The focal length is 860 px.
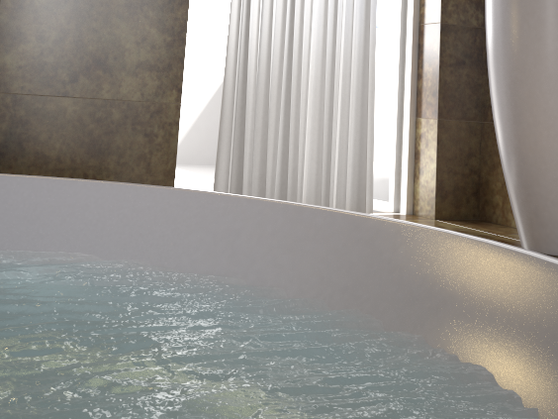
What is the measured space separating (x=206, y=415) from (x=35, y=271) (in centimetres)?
64

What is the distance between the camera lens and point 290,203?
1.53 metres

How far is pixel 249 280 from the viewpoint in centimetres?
149

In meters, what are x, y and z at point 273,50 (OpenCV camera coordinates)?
(-0.02, -0.51, 2.82)

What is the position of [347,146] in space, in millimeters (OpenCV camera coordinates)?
(234, -209, 2975)

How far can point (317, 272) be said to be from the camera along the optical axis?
55.9 inches

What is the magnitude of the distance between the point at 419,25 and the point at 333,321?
2218 mm

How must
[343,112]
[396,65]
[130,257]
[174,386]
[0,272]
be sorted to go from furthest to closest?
[396,65], [343,112], [130,257], [0,272], [174,386]

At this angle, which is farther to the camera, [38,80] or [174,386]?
[38,80]

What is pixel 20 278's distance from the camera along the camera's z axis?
1.43m

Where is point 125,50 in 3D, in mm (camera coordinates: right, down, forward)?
(-480, -479, 2643)

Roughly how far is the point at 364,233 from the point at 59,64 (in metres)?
1.48

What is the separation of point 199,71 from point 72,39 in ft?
9.23

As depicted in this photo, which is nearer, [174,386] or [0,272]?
[174,386]

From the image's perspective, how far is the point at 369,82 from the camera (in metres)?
3.02

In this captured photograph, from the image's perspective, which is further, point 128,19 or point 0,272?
point 128,19

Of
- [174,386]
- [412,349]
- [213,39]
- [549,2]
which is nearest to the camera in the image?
[174,386]

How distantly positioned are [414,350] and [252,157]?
1697mm

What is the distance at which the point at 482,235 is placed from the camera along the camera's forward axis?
2905mm

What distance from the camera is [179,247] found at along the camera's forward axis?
158 cm

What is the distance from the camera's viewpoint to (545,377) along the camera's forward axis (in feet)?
3.26

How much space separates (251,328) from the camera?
47.2 inches

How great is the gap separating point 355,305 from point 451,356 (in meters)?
0.22
